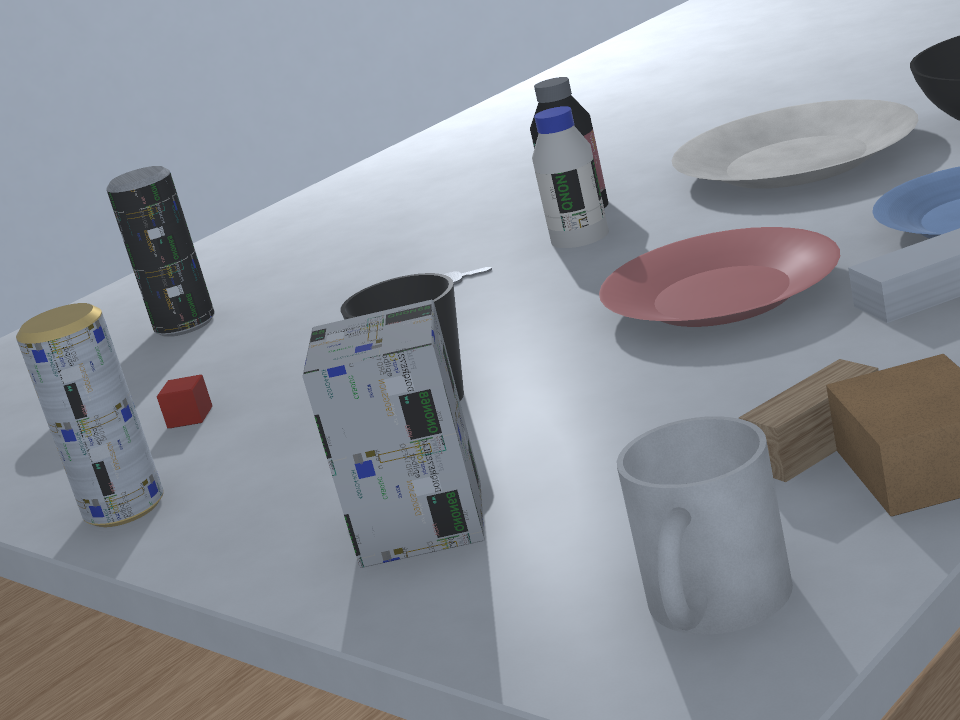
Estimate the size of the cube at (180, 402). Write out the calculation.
Real span: about 3.4 cm
Opposite edges: (161, 409), (208, 393)
Span in pixels = sqrt((208 - 161)^2 + (409 - 393)^2) = 50 px
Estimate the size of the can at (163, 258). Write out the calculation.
Real span: about 13.9 cm
Opposite edges: (134, 170), (188, 332)
Span in pixels = sqrt((188 - 134)^2 + (332 - 170)^2) = 171 px
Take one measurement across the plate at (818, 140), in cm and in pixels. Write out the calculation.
Real span: about 20.2 cm
Opposite edges: (676, 169), (917, 121)
Span in pixels = sqrt((917 - 676)^2 + (169 - 121)^2) = 246 px
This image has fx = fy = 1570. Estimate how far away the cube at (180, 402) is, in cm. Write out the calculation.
Distance = focal length * real span / span in pixels = 1570 * 3.4 / 50 = 106.8 cm
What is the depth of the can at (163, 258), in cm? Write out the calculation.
Distance = focal length * real span / span in pixels = 1570 * 13.9 / 171 = 127.6 cm
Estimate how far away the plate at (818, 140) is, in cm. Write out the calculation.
Distance = focal length * real span / span in pixels = 1570 * 20.2 / 246 = 128.9 cm
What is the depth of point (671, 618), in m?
0.683
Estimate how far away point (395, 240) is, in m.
1.412
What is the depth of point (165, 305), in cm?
129.1
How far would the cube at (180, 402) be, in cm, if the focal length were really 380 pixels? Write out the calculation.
Distance = focal length * real span / span in pixels = 380 * 3.4 / 50 = 25.8 cm
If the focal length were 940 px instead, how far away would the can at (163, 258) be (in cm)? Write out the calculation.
Distance = focal length * real span / span in pixels = 940 * 13.9 / 171 = 76.4 cm
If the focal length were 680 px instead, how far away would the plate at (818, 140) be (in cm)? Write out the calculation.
Distance = focal length * real span / span in pixels = 680 * 20.2 / 246 = 55.8 cm
